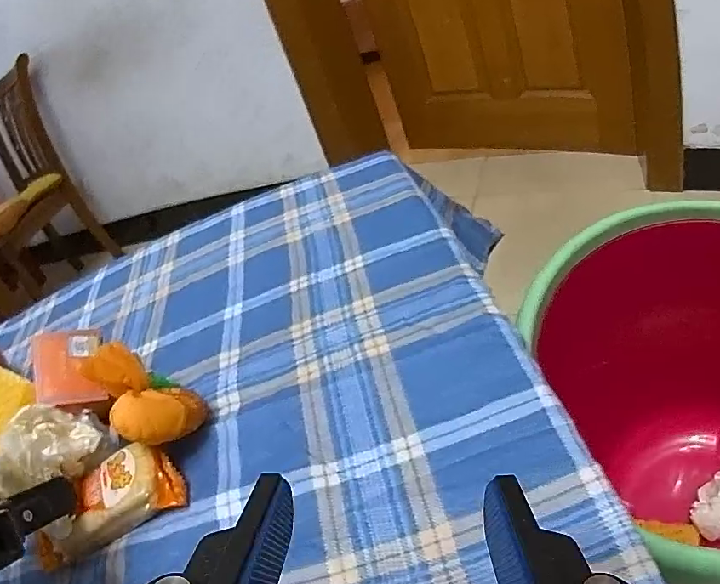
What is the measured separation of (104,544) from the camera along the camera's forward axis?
8.56 inches

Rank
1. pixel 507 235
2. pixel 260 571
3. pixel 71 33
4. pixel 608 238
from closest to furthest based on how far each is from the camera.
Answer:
pixel 260 571 → pixel 608 238 → pixel 507 235 → pixel 71 33

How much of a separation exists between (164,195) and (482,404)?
1.797 metres

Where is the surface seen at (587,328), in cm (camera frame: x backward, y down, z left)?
(-32.3, 2.2, -14.9)

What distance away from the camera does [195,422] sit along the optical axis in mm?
250

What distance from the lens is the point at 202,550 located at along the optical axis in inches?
3.33

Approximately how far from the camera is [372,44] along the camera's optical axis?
168.6 cm

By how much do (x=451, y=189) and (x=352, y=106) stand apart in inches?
14.74

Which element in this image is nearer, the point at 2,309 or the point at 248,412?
the point at 248,412

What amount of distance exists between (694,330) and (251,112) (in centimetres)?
139.2

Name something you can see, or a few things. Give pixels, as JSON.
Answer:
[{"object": "orange scrap", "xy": [669, 530]}]

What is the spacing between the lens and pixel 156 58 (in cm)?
141.7

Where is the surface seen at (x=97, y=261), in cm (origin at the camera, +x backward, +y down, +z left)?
(-201.0, -15.1, 109.6)

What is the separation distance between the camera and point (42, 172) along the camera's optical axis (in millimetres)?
1690

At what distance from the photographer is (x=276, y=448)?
237 mm

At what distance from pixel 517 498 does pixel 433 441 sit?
118 millimetres

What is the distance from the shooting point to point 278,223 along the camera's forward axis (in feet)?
1.379

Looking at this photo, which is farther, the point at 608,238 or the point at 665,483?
the point at 665,483
